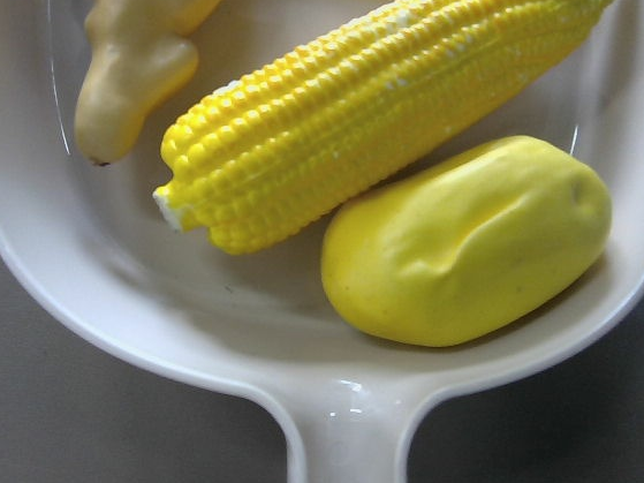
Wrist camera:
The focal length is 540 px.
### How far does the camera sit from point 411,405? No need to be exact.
Maybe 0.14 m.

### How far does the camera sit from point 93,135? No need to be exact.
Maybe 0.17 m.

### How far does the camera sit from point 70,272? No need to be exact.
Maybe 0.17 m.

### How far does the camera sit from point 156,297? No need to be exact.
Maybe 0.18 m.

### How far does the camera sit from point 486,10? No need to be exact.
Maybe 0.16 m.

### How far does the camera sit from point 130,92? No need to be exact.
Maybe 0.17 m.

